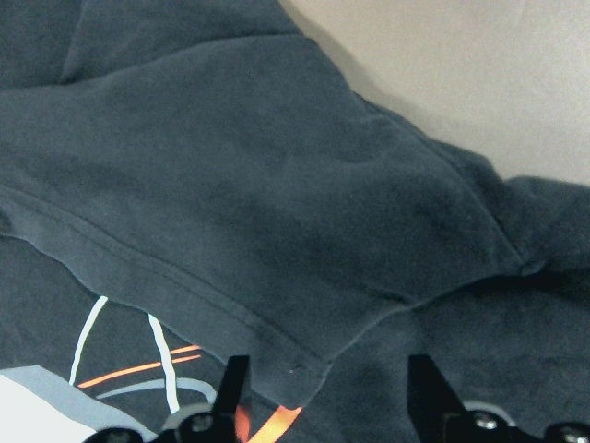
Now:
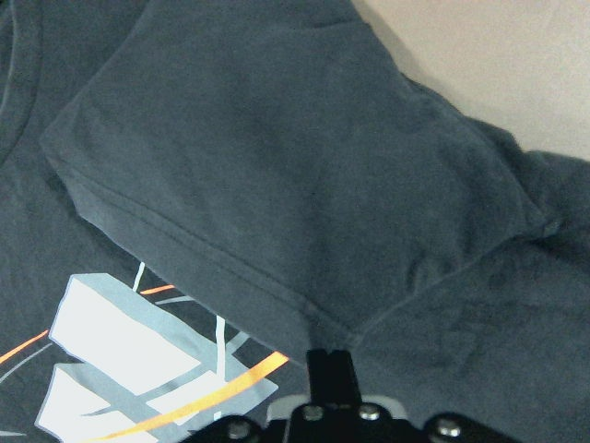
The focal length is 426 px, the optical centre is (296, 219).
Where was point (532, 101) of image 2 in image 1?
[513, 111]
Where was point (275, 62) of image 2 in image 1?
[206, 96]
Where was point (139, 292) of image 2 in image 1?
[77, 385]
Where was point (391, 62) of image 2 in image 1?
[342, 82]
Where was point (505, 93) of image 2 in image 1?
[481, 105]
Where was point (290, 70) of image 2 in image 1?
[225, 104]
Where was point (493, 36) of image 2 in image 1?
[458, 41]
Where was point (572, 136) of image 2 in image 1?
[566, 146]
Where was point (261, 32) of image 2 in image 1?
[187, 64]
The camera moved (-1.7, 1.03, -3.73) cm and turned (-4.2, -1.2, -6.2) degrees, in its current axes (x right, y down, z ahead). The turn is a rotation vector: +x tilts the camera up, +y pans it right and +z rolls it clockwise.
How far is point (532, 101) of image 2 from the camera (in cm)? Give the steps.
In image 1: (513, 111)
Lens distortion: small
Corrected for the turn = (513, 111) rotated by (4.2, 1.2, 6.2) degrees = (541, 101)
Parallax in x = 541 − 532 = 9 px, too small to triangulate
Depth by eye ≈ 20.7 cm
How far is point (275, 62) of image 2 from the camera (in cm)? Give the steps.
In image 1: (206, 96)
Lens distortion: small
Corrected for the turn = (206, 96) rotated by (4.2, 1.2, 6.2) degrees = (229, 53)
Parallax in x = 229 − 275 = -46 px
Pixels from centre = 229 − 296 = -67 px
Depth = (focal length × move right − pixels from centre × move ahead) ÷ parallax = (426 × (-1.7) − (-67) × (-3.73)) ÷ (-46) = (-724.2 − 249.91) ÷ (-46) = -974.11 ÷ (-46) = 21.2 cm
